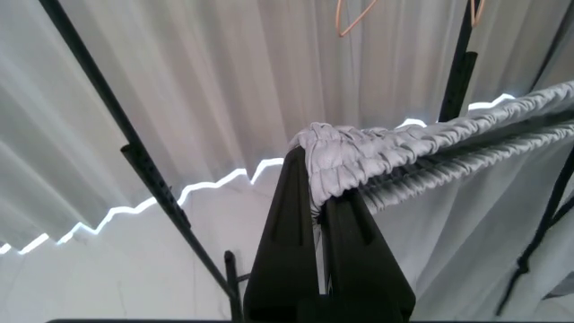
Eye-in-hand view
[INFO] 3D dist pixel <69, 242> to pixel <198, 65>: 1.05 m
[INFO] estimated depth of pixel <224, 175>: 1.50 m
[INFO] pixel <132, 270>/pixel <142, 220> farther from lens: Pixel <142, 220>
